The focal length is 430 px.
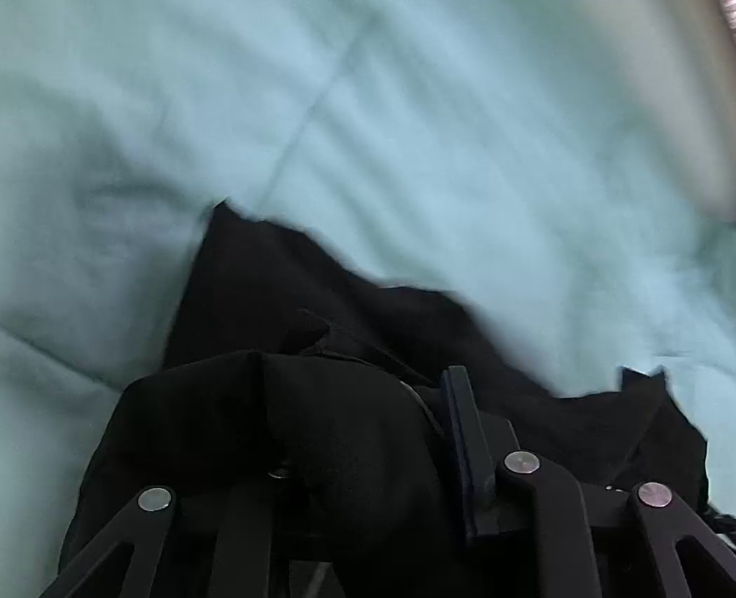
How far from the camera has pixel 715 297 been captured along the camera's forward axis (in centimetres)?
64.6

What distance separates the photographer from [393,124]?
292 millimetres

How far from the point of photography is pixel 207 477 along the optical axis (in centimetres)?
9.4

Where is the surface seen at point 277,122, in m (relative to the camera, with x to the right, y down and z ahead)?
(-0.055, -0.102, 0.237)

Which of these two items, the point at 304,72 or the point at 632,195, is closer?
the point at 304,72

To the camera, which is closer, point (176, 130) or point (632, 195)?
point (176, 130)

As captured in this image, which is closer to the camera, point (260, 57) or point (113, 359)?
point (113, 359)

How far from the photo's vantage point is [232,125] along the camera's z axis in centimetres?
22.0

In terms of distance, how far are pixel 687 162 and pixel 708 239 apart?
170 mm

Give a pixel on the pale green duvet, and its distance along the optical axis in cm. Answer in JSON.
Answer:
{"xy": [204, 36], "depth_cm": 20.7}

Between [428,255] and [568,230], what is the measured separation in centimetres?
21.8

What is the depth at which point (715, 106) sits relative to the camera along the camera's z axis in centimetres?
48.9

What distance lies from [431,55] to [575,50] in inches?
11.08

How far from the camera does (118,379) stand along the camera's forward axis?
180 mm

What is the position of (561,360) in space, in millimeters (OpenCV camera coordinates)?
(195, 66, 409)

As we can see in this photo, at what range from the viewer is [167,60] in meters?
0.195

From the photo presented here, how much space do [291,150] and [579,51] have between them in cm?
45.2

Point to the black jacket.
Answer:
(344, 322)

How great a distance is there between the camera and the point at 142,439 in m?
0.096
